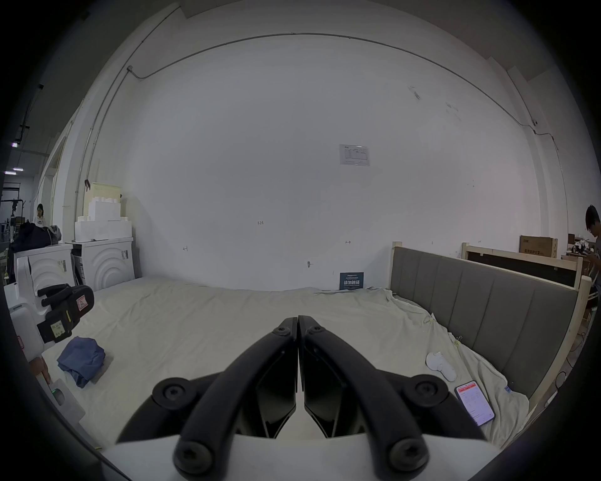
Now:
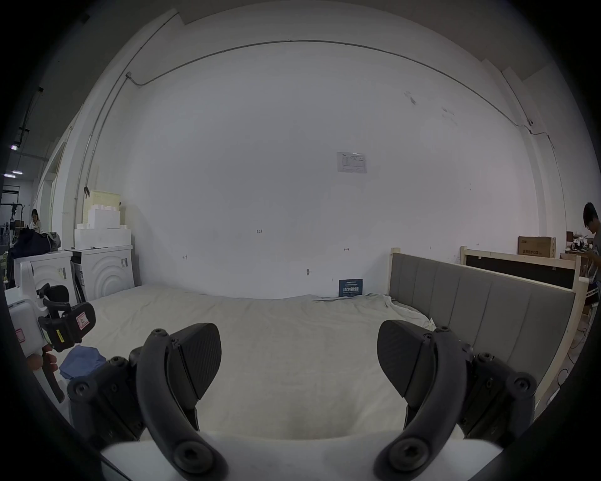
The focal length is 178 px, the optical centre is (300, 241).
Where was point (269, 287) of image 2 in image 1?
[270, 279]
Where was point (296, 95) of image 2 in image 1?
[299, 87]
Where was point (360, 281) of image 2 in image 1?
[361, 274]
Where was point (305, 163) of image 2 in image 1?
[307, 155]
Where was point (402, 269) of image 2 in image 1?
[403, 263]
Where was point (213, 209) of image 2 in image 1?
[214, 200]
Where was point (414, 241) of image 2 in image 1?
[416, 235]
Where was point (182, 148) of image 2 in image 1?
[183, 139]
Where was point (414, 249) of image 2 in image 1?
[416, 244]
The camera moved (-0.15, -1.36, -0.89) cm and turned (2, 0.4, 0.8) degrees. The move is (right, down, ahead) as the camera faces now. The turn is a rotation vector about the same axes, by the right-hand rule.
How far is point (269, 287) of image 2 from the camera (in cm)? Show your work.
Match in image 1: (270, 279)
Lens distortion: small
Corrected for the turn = (270, 279) rotated by (-2, -0.4, -0.8) degrees = (269, 286)
Shift in y = 286 - 287 = -1 px, too small to triangulate
Depth ≈ 123.0 cm
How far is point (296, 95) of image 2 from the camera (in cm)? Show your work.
Match in image 1: (299, 87)
Lens distortion: too large to triangulate
Depth ≈ 118.2 cm
